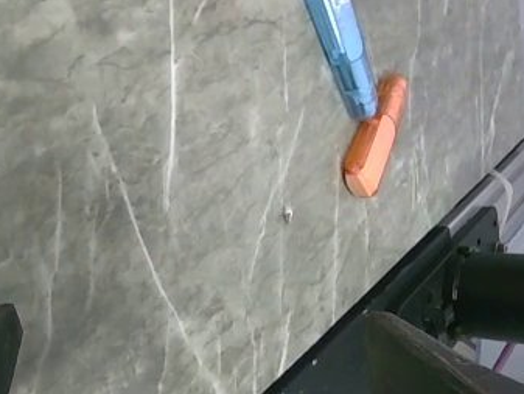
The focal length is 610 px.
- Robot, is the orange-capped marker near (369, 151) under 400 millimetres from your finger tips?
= Yep
